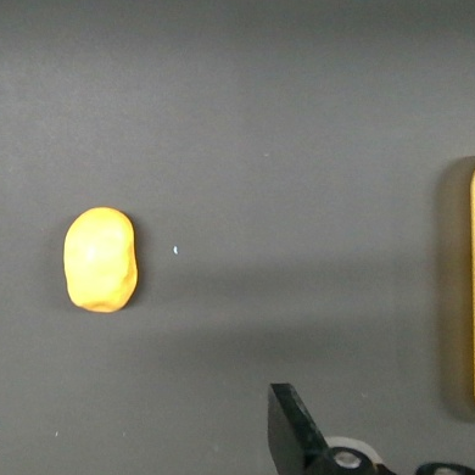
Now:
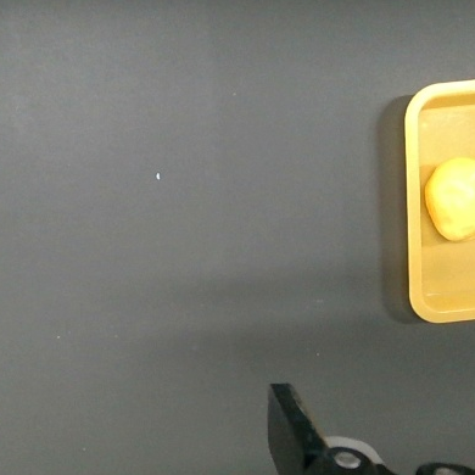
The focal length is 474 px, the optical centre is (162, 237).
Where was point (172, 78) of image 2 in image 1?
[193, 136]
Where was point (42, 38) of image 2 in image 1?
[40, 89]
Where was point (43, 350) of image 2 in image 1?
[38, 448]
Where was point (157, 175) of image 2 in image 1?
[174, 249]
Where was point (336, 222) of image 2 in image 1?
[386, 304]
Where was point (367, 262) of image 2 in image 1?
[423, 352]
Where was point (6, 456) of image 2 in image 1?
out of view
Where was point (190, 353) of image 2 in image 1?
[211, 455]
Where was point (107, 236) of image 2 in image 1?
[115, 319]
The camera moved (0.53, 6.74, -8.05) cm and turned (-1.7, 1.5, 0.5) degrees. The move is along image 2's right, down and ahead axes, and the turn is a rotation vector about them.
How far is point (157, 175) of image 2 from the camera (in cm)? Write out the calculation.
Match in image 1: (174, 249)
Lens distortion: small
With the camera's turn undone = (174, 249) rotated by (1.7, -1.5, -0.5) degrees = (162, 235)
Disparity in y = 235 − 175 = 60 px
Pixels from centre = 235 − 237 = -2 px
Depth = (focal length × move down − pixels from centre × move ahead) / disparity = (474 × 6.74 − (-2) × (-8.05)) / 60 = (3194.76 − 16.1) / 60 = 3178.66 / 60 = 53.0 cm
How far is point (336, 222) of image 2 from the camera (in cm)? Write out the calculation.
Match in image 1: (386, 304)
Lens distortion: small
With the camera's turn undone = (386, 304) rotated by (1.7, -1.5, -0.5) degrees = (371, 287)
Disparity in y = 287 − 222 = 65 px
Pixels from centre = 287 − 237 = 50 px
Depth = (focal length × move down − pixels from centre × move ahead) / disparity = (474 × 6.74 − 50 × (-8.05)) / 65 = (3194.76 − (-402.5)) / 65 = 3597.26 / 65 = 55.3 cm
